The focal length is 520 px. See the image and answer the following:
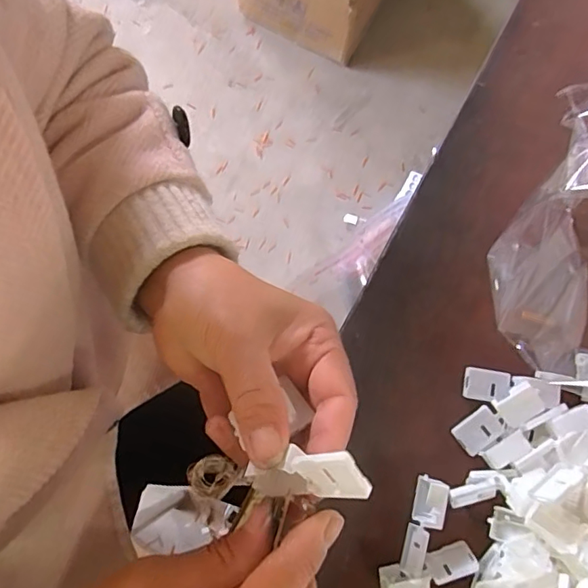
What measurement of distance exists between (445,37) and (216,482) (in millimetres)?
1254

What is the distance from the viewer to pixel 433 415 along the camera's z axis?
320 mm

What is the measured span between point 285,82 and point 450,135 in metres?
0.88

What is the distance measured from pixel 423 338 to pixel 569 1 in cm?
28.3

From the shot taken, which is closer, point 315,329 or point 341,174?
point 315,329

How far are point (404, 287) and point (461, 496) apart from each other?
5.06 inches

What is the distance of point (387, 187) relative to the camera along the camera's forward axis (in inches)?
43.97

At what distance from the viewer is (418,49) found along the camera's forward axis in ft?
3.96

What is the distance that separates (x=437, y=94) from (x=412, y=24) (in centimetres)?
20.6

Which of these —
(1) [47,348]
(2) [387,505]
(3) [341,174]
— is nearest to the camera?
(1) [47,348]

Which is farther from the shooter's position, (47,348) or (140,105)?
(140,105)

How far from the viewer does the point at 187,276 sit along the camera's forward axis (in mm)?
254

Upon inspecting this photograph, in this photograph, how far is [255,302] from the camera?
0.787ft

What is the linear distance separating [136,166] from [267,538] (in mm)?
202

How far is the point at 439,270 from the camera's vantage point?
338mm

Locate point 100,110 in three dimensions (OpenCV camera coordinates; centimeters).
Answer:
(-11.3, -10.7, 30.3)

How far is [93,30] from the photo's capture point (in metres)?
0.32

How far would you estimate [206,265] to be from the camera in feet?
0.85

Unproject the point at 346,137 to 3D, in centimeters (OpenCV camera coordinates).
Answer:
(11.5, -34.1, 112.9)

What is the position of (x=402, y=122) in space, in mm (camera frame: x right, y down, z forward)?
(237, -374, 1128)

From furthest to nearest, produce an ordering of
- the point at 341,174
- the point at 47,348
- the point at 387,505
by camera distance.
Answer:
the point at 341,174, the point at 387,505, the point at 47,348

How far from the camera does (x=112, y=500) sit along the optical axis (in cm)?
40.2

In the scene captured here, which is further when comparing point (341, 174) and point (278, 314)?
point (341, 174)
